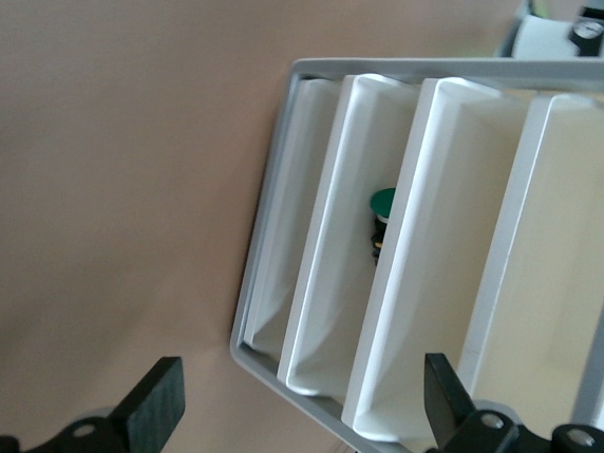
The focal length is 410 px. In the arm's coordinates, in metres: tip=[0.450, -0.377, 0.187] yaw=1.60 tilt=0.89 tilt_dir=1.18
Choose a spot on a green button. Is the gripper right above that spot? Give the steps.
Green button: pixel (381, 202)
Where the gripper would land: (104, 229)
Error right in the image ≈ 0.194 m
Error up in the image ≈ -0.018 m (measured in the arm's xy plane; from this camera angle, the point appears above the landing spot)
Image right, in the arm's axes = (cos(yaw), sin(yaw)) = (cos(1.60), sin(1.60)) = (-0.029, 1.000)
Image up, in the arm's axes = (-sin(yaw), cos(yaw)) = (-1.000, -0.029)
Move = error right · image right + error up · image up = 0.194 · (-0.029, 1.000) + (-0.018) · (-1.000, -0.029) = (0.012, 0.195) m
Goal = tip + move = (0.450, -0.377) + (0.012, 0.195) = (0.462, -0.182) m
Distance to move = √(0.012² + 0.195²) = 0.195 m
Lined up (within 0.02 m)? 0.195 ≥ 0.02, so no
